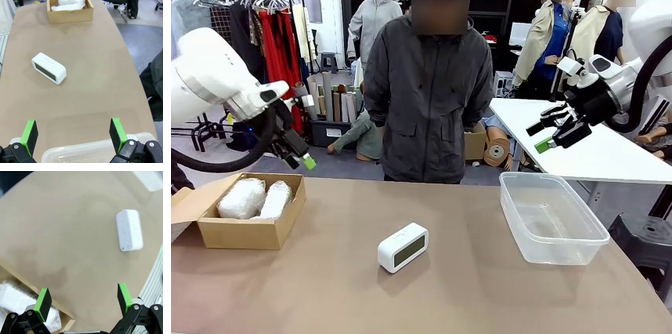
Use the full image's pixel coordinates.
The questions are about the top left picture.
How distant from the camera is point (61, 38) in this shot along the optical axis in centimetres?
64.8

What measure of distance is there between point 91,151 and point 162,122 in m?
1.447

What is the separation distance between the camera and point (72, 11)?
65.3 cm

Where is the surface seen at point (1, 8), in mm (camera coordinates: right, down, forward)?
(-1057, -1005, 1450)

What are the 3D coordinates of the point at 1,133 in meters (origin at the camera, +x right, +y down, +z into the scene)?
(-0.287, 0.191, 0.416)

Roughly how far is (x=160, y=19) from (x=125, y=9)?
89.0cm

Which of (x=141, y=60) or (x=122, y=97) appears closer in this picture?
(x=122, y=97)

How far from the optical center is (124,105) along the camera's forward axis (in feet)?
1.641

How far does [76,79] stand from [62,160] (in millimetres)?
308

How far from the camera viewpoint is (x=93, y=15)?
0.760m

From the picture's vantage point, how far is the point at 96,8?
2.633 feet

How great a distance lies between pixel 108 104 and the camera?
500mm

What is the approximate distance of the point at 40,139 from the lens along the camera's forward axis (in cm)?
42.3

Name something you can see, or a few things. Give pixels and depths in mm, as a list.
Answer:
- clock [49, 68]: 476 mm

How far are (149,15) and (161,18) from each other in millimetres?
360

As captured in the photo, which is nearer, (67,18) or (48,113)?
(48,113)

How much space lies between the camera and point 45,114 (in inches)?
18.40
